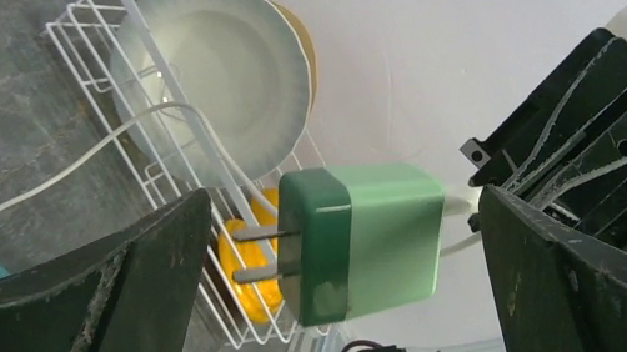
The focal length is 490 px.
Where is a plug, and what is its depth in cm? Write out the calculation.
Location: (357, 235)
Endpoints: (347, 166), (358, 315)
Apparent size = √((358 − 347)² + (315 − 166)²) = 149 px
True size ≈ 4.3 cm
Distance = focal length × true size ÷ apparent size = 490 × 4.3 ÷ 149 = 14.1 cm
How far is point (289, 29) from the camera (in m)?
0.453
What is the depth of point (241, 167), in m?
0.497
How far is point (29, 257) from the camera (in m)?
0.351
